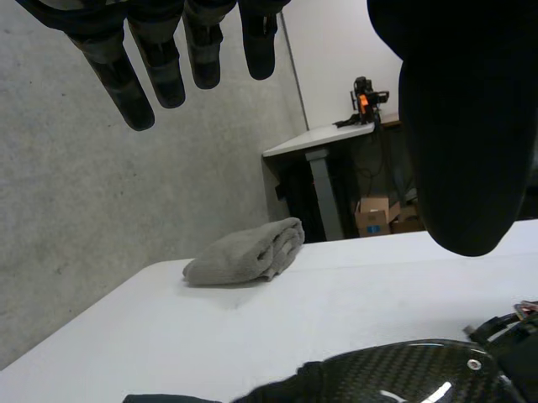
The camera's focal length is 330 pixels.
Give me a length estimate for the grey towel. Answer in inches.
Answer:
10.1
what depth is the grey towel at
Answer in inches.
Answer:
23.5
